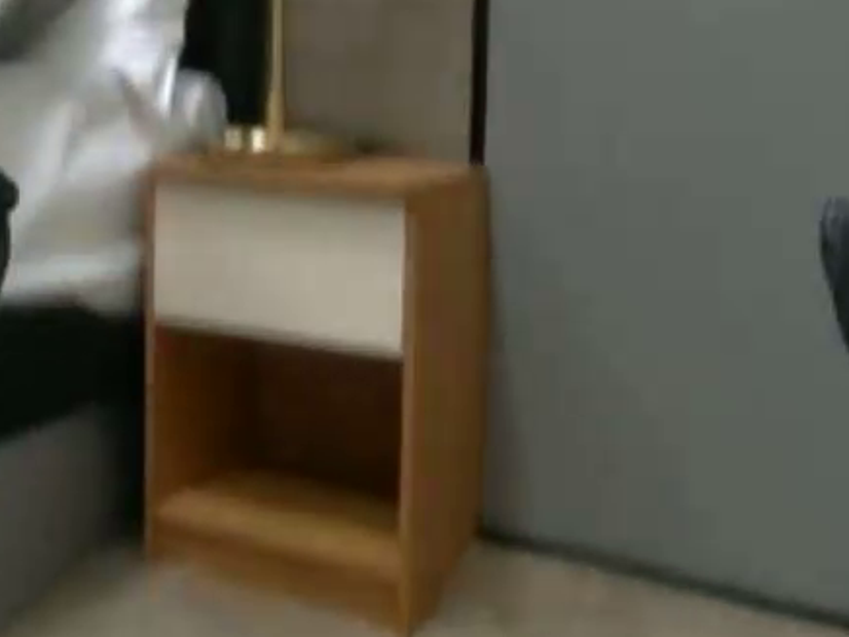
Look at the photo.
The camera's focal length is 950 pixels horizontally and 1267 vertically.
Question: Give me the width of the nightstand, please.
Answer: 47 centimetres.

Question: Guess how far the nightstand is from the lens.
Answer: 145 centimetres.

